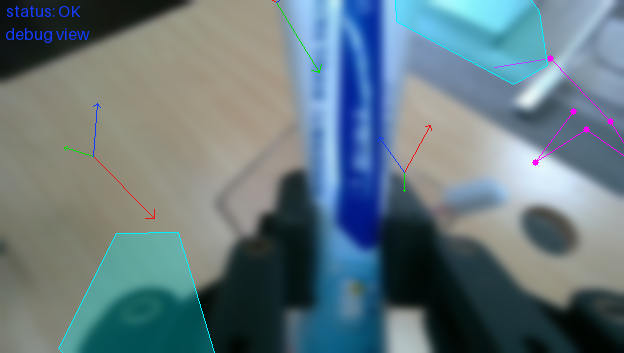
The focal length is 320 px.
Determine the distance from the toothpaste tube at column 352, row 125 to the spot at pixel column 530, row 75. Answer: 1.612m
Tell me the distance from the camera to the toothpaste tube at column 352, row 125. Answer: 0.079m
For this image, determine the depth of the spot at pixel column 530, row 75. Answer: 1.340m
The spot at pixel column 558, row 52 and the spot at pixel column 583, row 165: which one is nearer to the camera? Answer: the spot at pixel column 583, row 165
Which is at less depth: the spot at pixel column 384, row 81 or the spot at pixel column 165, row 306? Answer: the spot at pixel column 165, row 306
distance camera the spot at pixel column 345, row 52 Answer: 0.077m
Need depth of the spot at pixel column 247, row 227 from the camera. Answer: 0.288m
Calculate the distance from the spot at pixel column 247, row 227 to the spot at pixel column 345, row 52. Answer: 0.234m
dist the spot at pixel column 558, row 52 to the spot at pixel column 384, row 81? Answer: 1.808m
